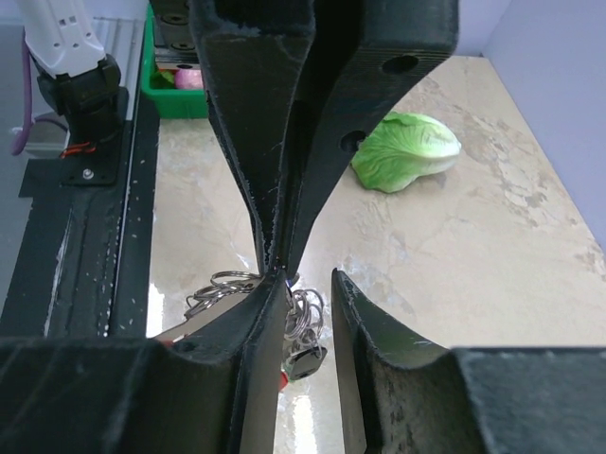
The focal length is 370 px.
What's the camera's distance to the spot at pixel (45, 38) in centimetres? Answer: 38.9 cm.
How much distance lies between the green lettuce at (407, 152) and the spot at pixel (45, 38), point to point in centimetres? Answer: 46.2 cm.
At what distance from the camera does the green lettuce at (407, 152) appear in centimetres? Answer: 55.2 cm.
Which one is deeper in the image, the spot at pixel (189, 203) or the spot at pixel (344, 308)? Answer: The spot at pixel (189, 203).
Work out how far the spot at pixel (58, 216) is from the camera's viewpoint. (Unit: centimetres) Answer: 48.1 cm.
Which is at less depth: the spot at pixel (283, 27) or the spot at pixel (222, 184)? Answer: The spot at pixel (283, 27).
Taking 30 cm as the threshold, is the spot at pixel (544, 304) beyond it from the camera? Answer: Yes.
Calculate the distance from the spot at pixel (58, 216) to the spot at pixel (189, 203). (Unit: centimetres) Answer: 16.6 cm.
